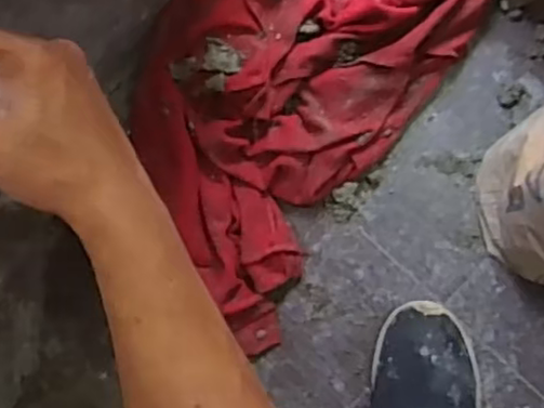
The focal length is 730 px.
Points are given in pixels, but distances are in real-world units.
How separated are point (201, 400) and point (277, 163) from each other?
412mm

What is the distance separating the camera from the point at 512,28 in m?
0.760

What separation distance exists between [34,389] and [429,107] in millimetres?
508

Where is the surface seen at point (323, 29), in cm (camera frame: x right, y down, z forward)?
(5.3, -17.9, 74.4)

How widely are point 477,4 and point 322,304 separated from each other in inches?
13.37

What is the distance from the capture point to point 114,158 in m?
0.367

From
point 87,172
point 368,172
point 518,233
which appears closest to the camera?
point 87,172

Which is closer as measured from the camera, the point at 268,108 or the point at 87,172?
the point at 87,172

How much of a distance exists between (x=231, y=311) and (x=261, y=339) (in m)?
0.046

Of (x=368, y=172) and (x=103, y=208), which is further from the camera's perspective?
(x=368, y=172)

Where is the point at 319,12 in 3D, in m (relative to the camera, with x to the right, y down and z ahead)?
(0.049, -0.197, 0.742)

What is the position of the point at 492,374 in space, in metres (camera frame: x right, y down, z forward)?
(0.217, 0.167, 0.733)

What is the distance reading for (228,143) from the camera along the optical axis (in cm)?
73.0

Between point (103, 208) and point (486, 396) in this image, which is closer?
point (103, 208)

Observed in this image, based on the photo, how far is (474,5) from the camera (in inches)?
28.55

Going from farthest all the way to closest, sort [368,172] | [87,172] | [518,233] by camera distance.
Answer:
[368,172]
[518,233]
[87,172]

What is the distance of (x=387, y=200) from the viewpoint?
2.497ft

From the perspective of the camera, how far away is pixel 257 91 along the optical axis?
2.347 ft

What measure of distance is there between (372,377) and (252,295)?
0.474ft

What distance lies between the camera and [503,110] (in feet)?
2.475

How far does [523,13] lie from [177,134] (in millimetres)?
378

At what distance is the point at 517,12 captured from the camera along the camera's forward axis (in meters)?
0.754

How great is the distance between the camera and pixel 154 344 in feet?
1.165
